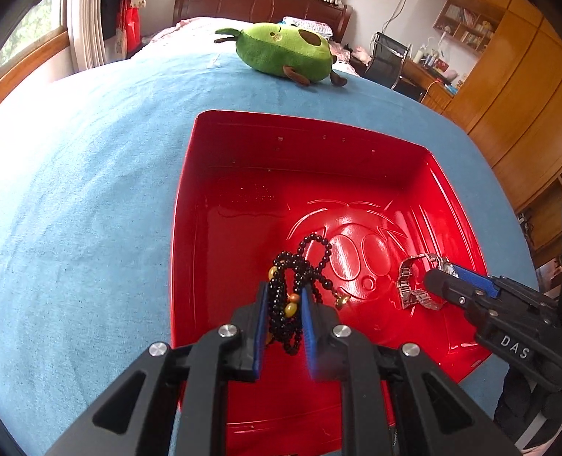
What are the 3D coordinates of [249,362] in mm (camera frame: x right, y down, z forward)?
(-11, 46, 68)

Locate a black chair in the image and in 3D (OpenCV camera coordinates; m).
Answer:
(388, 59), at (0.992, -1.590, 1.520)

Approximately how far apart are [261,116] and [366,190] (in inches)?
5.86

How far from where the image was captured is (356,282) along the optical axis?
18.9cm

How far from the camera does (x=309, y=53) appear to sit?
0.304 metres

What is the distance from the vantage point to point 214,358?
0.063 m

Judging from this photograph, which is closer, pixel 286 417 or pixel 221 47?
pixel 286 417

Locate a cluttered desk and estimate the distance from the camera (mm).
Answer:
(427,70), 1639 mm

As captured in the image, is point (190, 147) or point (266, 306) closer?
point (266, 306)

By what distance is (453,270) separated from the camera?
0.149 meters

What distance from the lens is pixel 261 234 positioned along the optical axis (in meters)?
0.192

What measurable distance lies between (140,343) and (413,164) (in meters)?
0.324

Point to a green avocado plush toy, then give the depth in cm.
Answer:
(283, 53), 30.3 cm

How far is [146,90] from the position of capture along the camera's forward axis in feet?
0.890

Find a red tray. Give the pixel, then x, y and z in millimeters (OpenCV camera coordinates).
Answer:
(245, 168), at (-34, -58, 217)

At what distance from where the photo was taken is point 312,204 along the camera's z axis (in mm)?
221

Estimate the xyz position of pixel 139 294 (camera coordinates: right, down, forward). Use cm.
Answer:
(-10.7, 4.9, 14.3)

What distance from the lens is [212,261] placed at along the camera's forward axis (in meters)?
0.170

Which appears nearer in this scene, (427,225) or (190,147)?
(190,147)

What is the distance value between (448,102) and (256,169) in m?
2.246

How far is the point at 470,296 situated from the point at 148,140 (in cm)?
33.4

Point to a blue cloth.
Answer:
(79, 183)
